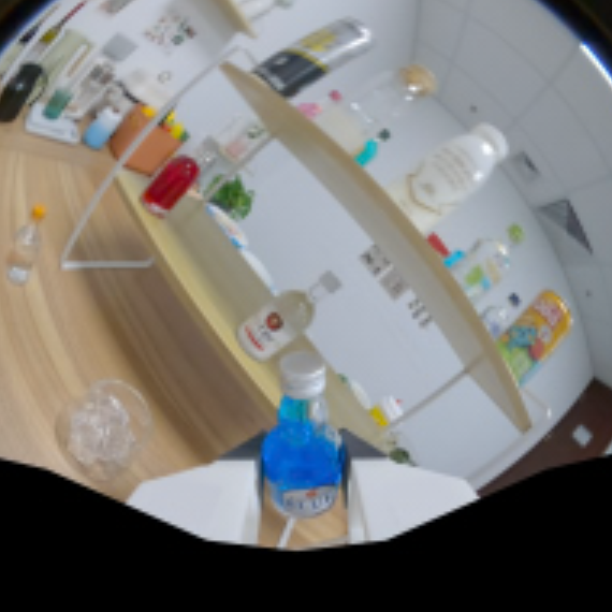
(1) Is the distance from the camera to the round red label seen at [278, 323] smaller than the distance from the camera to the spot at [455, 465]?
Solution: Yes.
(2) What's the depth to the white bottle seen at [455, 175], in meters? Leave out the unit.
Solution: 0.186
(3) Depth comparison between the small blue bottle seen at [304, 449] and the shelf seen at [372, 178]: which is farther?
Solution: shelf
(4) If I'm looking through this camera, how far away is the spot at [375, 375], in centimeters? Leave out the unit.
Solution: 208.3
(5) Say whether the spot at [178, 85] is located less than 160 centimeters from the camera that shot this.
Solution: Yes.
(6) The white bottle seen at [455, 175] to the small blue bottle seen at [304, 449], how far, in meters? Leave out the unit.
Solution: 0.219
